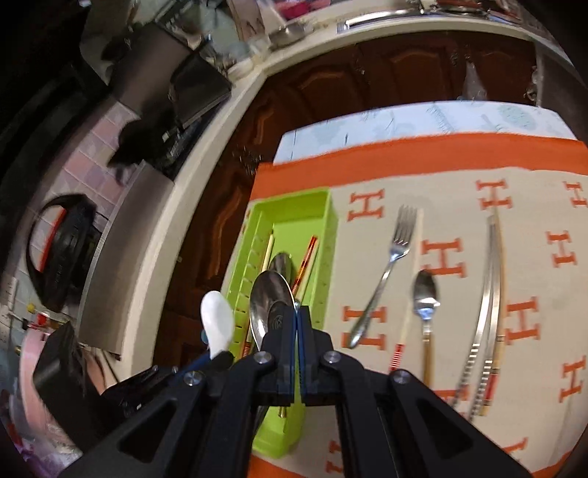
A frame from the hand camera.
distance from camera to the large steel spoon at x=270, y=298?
The z-distance from the camera to the large steel spoon at x=270, y=298 is 140 mm.
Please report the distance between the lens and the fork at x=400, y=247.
The fork at x=400, y=247 is at a depth of 232 mm.
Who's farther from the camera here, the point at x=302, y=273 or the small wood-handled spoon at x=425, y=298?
Looking at the point at x=302, y=273 and the small wood-handled spoon at x=425, y=298, the one further back is the point at x=302, y=273.
